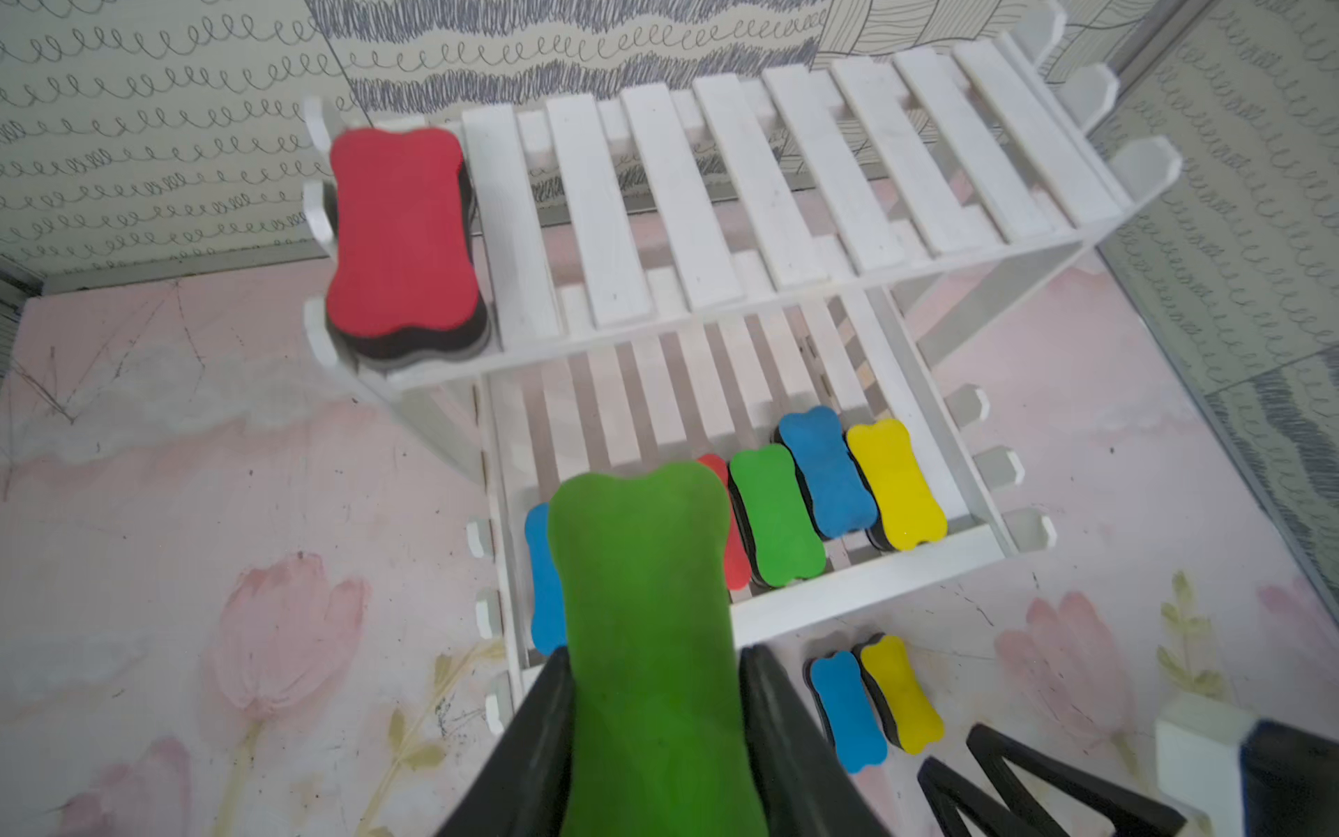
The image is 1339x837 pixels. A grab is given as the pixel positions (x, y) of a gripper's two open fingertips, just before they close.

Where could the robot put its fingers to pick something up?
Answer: [[831, 640], [888, 762]]

